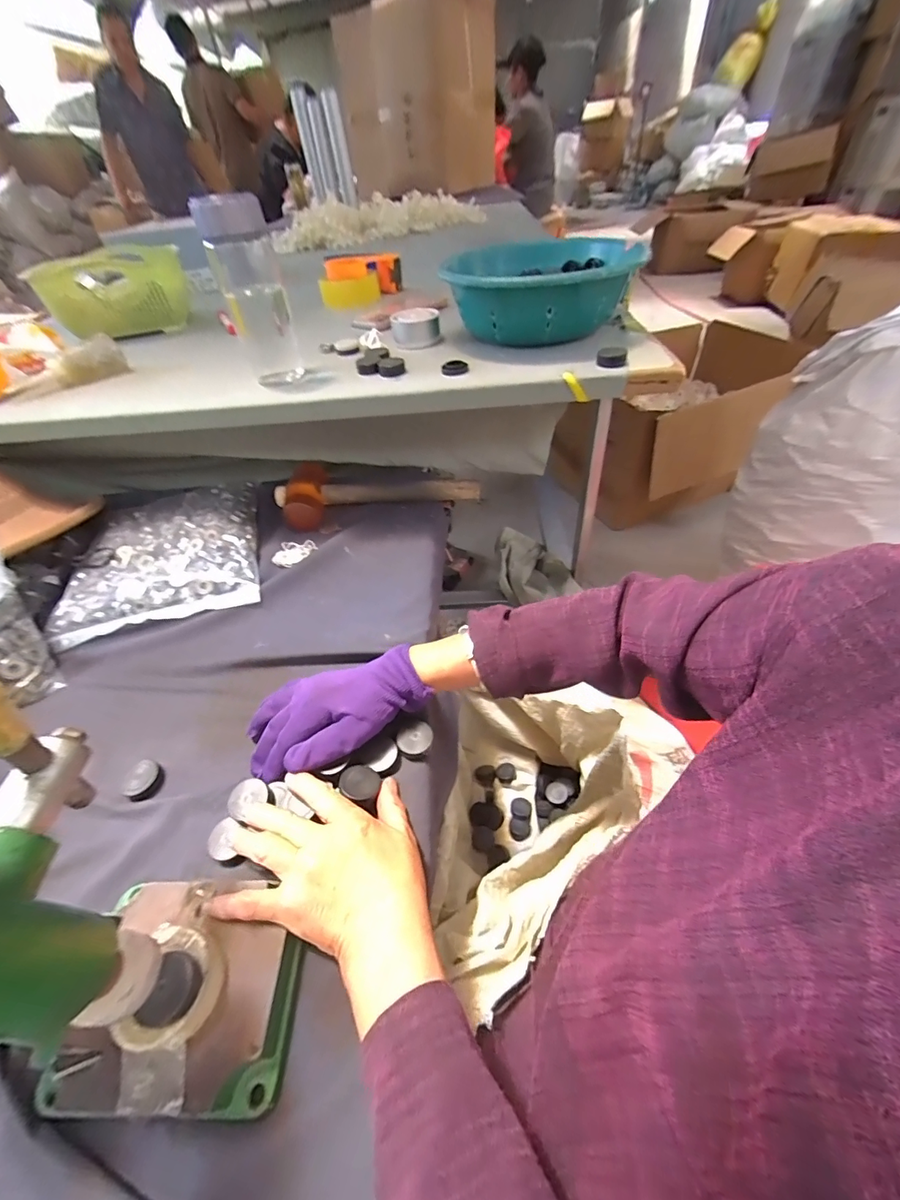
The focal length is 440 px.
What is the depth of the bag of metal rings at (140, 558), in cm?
59.9
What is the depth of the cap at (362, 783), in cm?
36.4
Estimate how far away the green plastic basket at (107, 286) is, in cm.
78.4
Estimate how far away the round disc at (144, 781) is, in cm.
39.4
